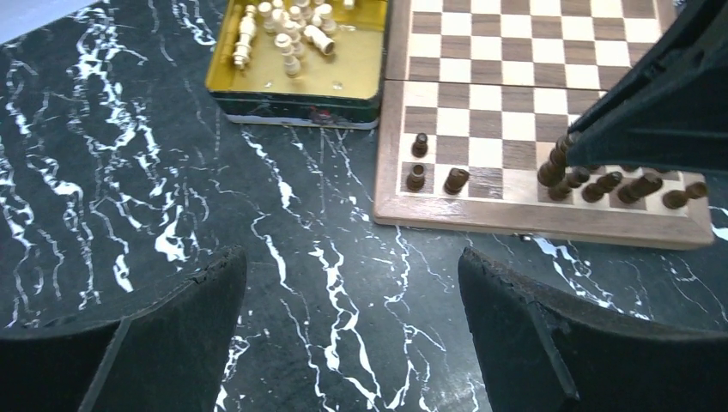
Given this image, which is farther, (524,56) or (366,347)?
(524,56)

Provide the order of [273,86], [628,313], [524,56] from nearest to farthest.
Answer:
[628,313]
[524,56]
[273,86]

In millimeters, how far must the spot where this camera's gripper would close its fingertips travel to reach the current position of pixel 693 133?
178

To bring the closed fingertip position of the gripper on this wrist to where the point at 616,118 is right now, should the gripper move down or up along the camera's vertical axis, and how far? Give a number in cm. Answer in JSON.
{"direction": "up", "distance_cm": 6.6}

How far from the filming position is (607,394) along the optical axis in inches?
2.43

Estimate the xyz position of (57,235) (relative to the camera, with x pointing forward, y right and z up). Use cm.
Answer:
(37.7, -30.8, -2.7)

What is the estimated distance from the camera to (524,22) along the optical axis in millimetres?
382

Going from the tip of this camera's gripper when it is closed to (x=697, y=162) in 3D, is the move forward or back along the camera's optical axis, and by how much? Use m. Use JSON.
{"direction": "forward", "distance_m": 0.039}

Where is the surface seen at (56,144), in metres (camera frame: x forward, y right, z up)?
(0.409, -0.336, 0.073)

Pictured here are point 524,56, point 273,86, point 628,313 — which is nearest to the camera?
point 628,313

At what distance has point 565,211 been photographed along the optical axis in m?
0.324

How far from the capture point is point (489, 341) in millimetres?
114

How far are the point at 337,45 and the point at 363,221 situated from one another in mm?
208

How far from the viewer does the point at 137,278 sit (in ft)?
1.177

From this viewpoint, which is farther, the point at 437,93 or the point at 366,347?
the point at 437,93

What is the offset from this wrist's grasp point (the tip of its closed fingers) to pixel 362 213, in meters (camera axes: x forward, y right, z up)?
(0.212, 0.008, 0.014)

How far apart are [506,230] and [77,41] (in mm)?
541

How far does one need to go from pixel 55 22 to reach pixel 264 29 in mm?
278

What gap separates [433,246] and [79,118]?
418 millimetres

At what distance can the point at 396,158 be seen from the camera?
1.144ft

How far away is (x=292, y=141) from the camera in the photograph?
0.390 meters

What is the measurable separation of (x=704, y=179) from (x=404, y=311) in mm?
310

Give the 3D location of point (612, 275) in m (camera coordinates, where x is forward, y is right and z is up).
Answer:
(0.329, 0.228, -0.059)

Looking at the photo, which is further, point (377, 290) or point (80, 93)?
point (80, 93)

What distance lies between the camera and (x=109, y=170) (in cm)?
39.5

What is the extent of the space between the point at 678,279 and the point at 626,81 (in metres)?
0.226

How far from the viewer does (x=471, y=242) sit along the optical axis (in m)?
0.347
